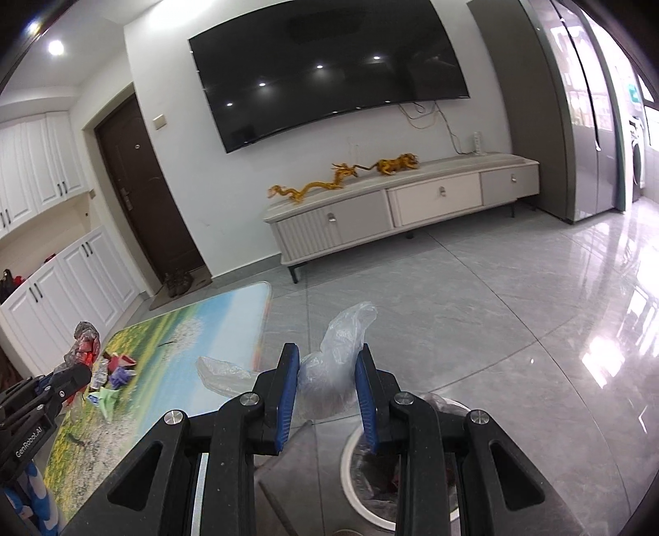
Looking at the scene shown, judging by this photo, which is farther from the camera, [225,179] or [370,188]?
[225,179]

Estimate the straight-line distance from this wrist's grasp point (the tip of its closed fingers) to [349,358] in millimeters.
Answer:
19

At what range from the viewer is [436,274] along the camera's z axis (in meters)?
1.112

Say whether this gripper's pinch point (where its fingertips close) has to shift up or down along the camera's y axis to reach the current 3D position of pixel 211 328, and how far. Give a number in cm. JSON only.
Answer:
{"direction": "down", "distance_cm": 3.8}

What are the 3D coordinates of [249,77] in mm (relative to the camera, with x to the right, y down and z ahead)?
(-416, -1147, 986)

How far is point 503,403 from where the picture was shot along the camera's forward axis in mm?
527

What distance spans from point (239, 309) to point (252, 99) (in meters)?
1.252

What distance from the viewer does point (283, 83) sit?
3.393 ft

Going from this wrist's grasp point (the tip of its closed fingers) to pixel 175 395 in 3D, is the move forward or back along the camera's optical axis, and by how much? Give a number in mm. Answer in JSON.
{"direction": "forward", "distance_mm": 177}

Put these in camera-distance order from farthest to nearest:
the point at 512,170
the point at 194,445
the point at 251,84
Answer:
1. the point at 512,170
2. the point at 251,84
3. the point at 194,445

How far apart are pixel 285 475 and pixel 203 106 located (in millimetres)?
1794

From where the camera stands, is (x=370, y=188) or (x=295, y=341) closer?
(x=295, y=341)

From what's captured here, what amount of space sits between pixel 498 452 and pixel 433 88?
5.643 feet

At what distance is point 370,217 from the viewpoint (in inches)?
49.83

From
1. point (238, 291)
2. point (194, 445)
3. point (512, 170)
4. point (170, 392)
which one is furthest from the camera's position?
point (512, 170)

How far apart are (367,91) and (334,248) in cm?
94.2

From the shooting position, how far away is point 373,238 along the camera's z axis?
1.330 metres

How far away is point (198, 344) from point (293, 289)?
995 millimetres

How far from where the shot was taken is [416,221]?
130.6 cm

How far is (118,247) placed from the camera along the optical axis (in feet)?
6.068

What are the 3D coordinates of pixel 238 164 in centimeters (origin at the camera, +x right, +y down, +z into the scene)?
(-51.6, -72.9, 131.3)

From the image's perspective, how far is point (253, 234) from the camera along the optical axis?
5.136 feet

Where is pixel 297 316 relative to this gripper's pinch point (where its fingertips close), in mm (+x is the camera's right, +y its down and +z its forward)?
(-128, 98, 1041)

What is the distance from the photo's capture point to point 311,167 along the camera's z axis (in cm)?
136.6

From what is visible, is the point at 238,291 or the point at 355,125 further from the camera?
the point at 355,125

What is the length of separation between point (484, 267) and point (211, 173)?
1592mm

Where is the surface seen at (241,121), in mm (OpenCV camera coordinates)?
(-464, -911, 1124)
